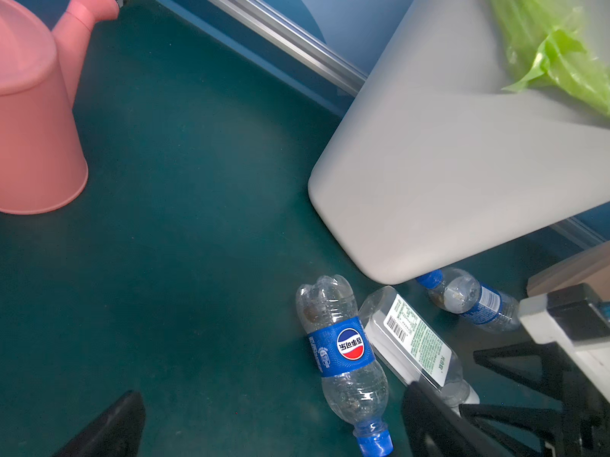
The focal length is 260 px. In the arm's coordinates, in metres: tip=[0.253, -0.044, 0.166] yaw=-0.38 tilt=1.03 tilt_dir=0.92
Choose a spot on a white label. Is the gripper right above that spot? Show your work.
White label: at (405, 324)
Where the gripper would land: (193, 405)
Error right in the image ≈ 0.219 m
Error up in the image ≈ 0.071 m
Image right, in the arm's axes = (cos(yaw), sin(yaw)) = (cos(-0.38), sin(-0.38)) = (0.929, -0.371)
Image up, in the arm's axes = (-sin(yaw), cos(yaw)) = (0.371, 0.929)
Move = error right × image right + error up × image up = 0.219 × (0.929, -0.371) + 0.071 × (0.371, 0.929) = (0.230, -0.015) m
New position = tip + move = (0.253, -0.044) + (0.230, -0.015) = (0.483, -0.059) m
Distance to move = √(0.230² + (-0.015)²) = 0.230 m
Lined up (within 0.02 m)? 0.230 ≥ 0.02, so no
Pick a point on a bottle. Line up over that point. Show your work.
Bottle: at (354, 376)
Where the gripper would land: (193, 405)
Error right in the image ≈ 0.135 m
Error up in the image ≈ 0.020 m
Image right, in the arm's axes = (cos(yaw), sin(yaw)) = (cos(-0.38), sin(-0.38)) = (0.929, -0.371)
Image up, in the arm's axes = (-sin(yaw), cos(yaw)) = (0.371, 0.929)
Move = error right × image right + error up × image up = 0.135 × (0.929, -0.371) + 0.020 × (0.371, 0.929) = (0.133, -0.032) m
New position = tip + move = (0.253, -0.044) + (0.133, -0.032) = (0.386, -0.076) m
Distance to move = √(0.133² + (-0.032)²) = 0.137 m
Lined up before the move (within 0.02 m)? 0.137 ≥ 0.02, so no
